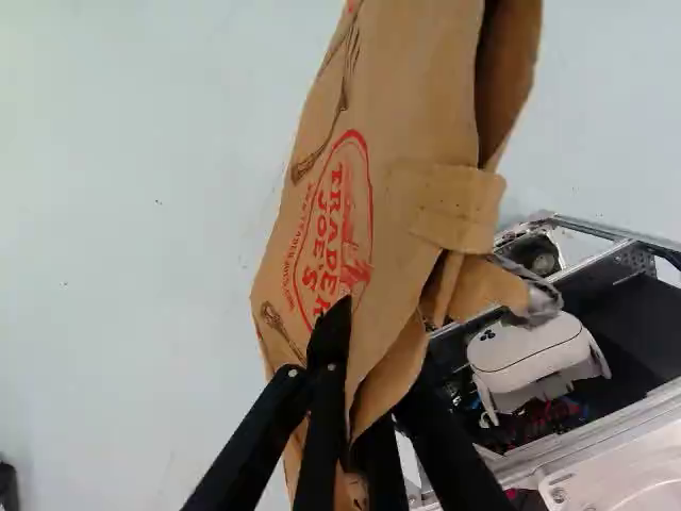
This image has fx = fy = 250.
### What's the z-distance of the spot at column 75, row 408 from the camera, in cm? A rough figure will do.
102cm

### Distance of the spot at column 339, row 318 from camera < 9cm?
No

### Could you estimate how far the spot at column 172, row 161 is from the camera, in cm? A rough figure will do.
69cm

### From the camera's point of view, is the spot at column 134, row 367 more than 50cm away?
Yes

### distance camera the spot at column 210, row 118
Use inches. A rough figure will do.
26in

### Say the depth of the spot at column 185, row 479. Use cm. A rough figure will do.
117cm

